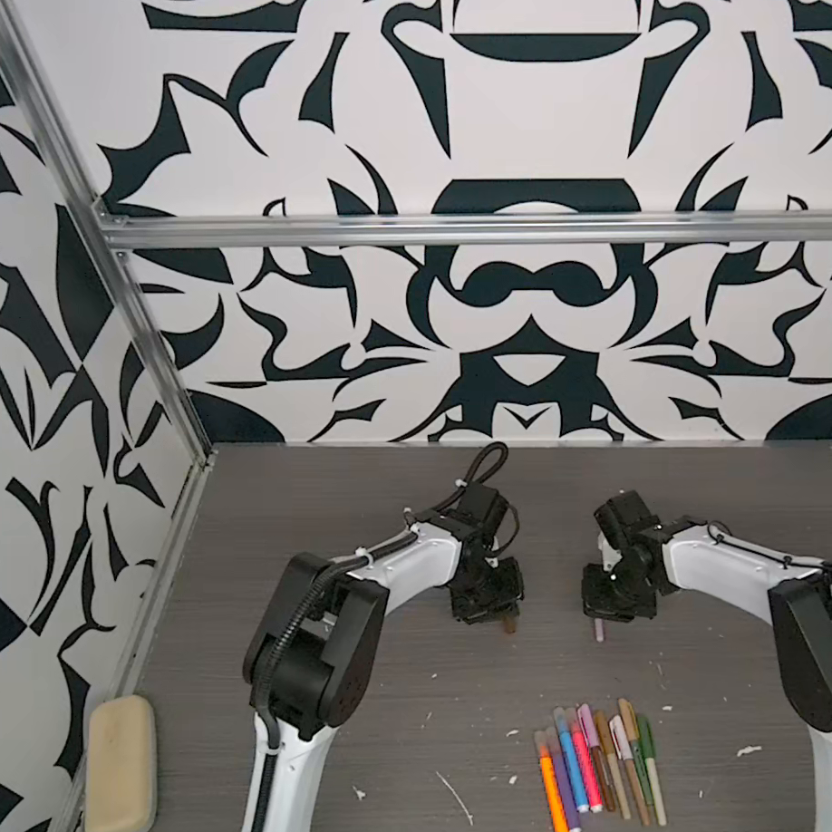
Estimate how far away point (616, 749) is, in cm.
87.9
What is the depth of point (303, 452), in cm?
127.8
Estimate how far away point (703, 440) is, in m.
1.273
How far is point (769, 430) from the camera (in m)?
1.260
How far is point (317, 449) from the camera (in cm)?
126.0
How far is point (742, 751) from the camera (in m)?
0.882
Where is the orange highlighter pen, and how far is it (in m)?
(552, 793), 0.839 m
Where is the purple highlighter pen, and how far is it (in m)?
(566, 793), 0.840 m
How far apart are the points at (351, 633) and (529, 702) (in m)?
0.425
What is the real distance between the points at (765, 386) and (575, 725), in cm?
68.2
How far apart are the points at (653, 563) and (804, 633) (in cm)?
23.0
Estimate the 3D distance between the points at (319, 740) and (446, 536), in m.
0.250
